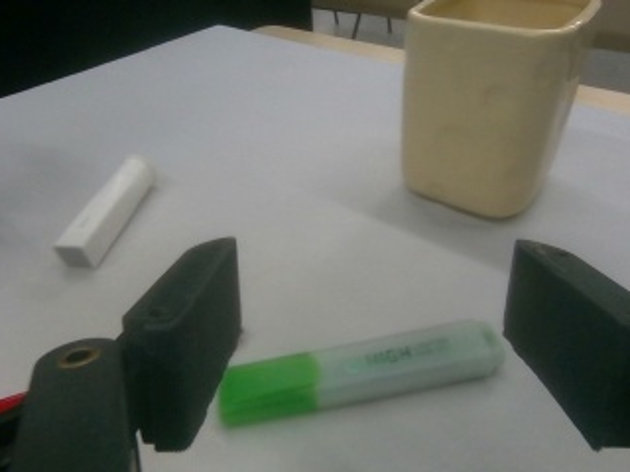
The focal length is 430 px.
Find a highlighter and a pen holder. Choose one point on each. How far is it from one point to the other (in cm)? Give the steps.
Highlighter: pixel (304, 382), depth: about 17.1 cm
Pen holder: pixel (495, 52), depth: about 20.1 cm
Offset in the image plane: about 17.0 cm
Depth offset = 20.1 - 17.1 = 3.0 cm
Total distance = sqrt(offset in the image plane^2 + depth offset^2) = sqrt(17.0^2 + 3.0^2) = 17.3 cm
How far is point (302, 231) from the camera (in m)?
0.267
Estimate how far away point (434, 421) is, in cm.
17.2
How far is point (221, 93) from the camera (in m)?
0.439
